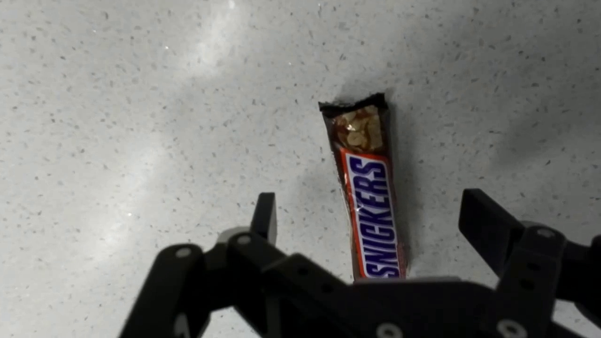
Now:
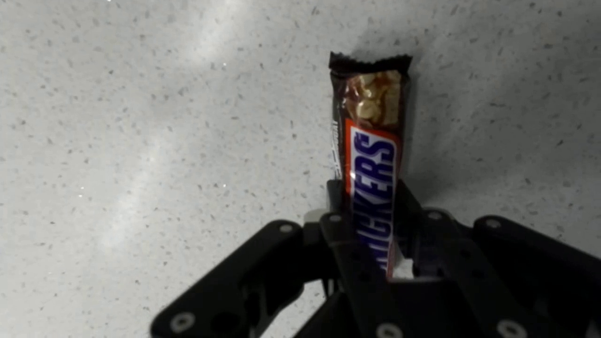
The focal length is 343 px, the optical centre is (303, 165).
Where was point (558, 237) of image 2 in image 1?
hidden
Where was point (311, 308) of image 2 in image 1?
hidden
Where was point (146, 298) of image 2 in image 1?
hidden
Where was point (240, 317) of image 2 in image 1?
on the gripper
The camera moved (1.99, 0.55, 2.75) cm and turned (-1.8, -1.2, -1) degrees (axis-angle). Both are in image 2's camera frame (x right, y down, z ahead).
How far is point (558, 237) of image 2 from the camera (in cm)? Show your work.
In image 1: hidden, so can't triangulate
Depth by eye ≈ 17.2 cm
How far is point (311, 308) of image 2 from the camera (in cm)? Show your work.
In image 1: hidden, so can't triangulate
Depth by eye ≈ 20.5 cm
